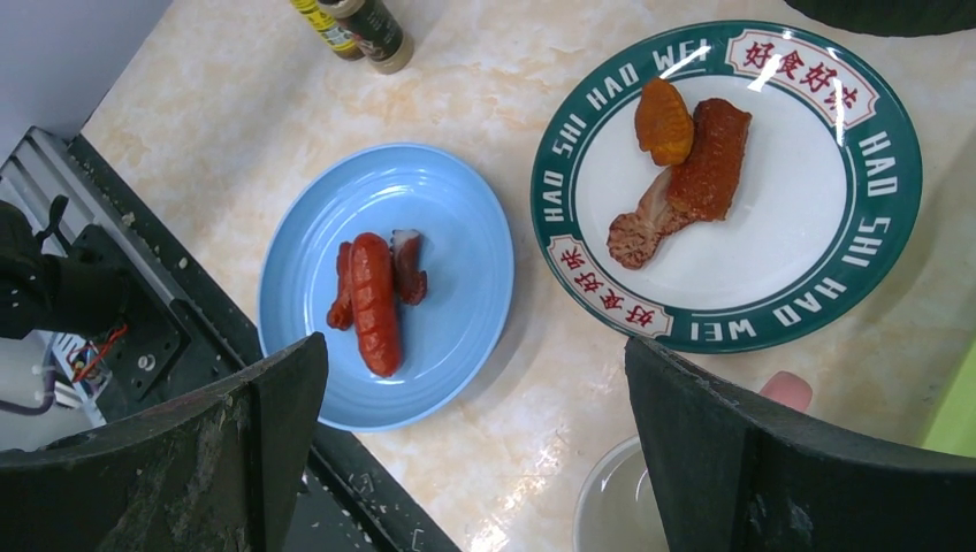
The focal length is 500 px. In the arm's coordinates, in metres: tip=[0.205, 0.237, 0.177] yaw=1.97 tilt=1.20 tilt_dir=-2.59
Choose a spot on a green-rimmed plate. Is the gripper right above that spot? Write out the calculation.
Green-rimmed plate: pixel (757, 276)
Going straight down, the gripper lands at: (575, 393)
Offset right in the picture ≈ 0.105 m
Offset up in the picture ≈ 0.059 m
Picture right, in the arm's axes = (cos(yaw), sin(yaw)) = (cos(1.97), sin(1.97)) = (-0.389, 0.921)
Picture up, in the arm's axes = (-sin(yaw), cos(yaw)) = (-0.921, -0.389)
Move = offset right × picture right + offset up × picture up = 0.105 × (-0.389, 0.921) + 0.059 × (-0.921, -0.389) = (-0.095, 0.074) m
Target = tip + move = (0.205, 0.237) + (-0.095, 0.074) = (0.110, 0.311) m
Length of the move = √((-0.095)² + 0.074²) = 0.120 m
Lined up (within 0.02 m)? 0.120 ≥ 0.02, so no
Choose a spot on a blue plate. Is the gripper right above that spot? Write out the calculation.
Blue plate: pixel (404, 186)
Going straight down, the gripper lands at: (575, 393)
Offset right in the picture ≈ -0.116 m
Offset up in the picture ≈ 0.150 m
Picture right, in the arm's axes = (cos(yaw), sin(yaw)) = (cos(1.97), sin(1.97)) = (-0.389, 0.921)
Picture up, in the arm's axes = (-sin(yaw), cos(yaw)) = (-0.921, -0.389)
Move = offset right × picture right + offset up × picture up = -0.116 × (-0.389, 0.921) + 0.150 × (-0.921, -0.389) = (-0.093, -0.165) m
Target = tip + move = (0.205, 0.237) + (-0.093, -0.165) = (0.112, 0.072) m
Length of the move = √((-0.093)² + (-0.165)²) = 0.189 m
Lined up (within 0.02 m)? 0.189 ≥ 0.02, so no
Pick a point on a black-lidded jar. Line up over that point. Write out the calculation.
Black-lidded jar: pixel (374, 23)
Going straight down, the gripper lands at: (575, 393)
Offset right in the picture ≈ -0.125 m
Offset up in the picture ≈ 0.264 m
Picture right, in the arm's axes = (cos(yaw), sin(yaw)) = (cos(1.97), sin(1.97)) = (-0.389, 0.921)
Picture up, in the arm's axes = (-sin(yaw), cos(yaw)) = (-0.921, -0.389)
Move = offset right × picture right + offset up × picture up = -0.125 × (-0.389, 0.921) + 0.264 × (-0.921, -0.389) = (-0.195, -0.218) m
Target = tip + move = (0.205, 0.237) + (-0.195, -0.218) = (0.010, 0.019) m
Length of the move = √((-0.195)² + (-0.218)²) = 0.292 m
Lined up already (within 0.02 m)? 0.292 ≥ 0.02, so no
